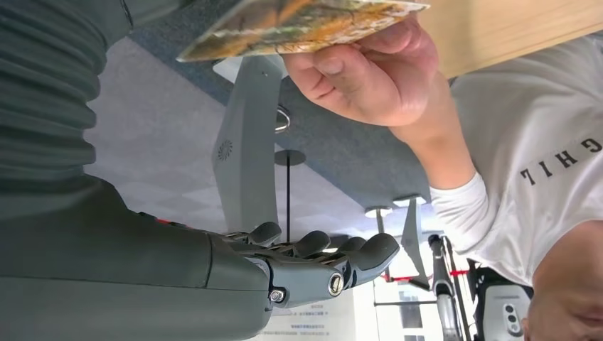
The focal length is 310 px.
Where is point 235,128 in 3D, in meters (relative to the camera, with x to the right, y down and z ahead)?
(-0.281, -0.196, 1.313)

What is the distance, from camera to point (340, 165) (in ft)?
9.01

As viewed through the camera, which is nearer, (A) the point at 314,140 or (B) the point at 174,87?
(B) the point at 174,87

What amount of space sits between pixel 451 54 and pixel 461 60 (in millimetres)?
29

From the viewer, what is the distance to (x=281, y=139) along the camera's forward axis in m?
2.30

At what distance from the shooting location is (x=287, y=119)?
201.2 cm

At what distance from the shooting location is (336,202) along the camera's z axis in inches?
145.09

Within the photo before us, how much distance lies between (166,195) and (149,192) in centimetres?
16.5

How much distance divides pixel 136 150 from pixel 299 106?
4.584ft

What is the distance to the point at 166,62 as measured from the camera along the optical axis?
1.55m

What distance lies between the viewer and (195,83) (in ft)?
5.58

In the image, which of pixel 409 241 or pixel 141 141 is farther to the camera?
pixel 409 241

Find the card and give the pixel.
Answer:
[298,20]

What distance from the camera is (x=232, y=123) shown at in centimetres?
133.2

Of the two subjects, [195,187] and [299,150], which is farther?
[195,187]

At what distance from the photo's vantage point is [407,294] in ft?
16.93

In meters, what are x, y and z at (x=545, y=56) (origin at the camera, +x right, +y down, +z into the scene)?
(0.487, -0.236, 0.605)

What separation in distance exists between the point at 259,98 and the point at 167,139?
116.0cm
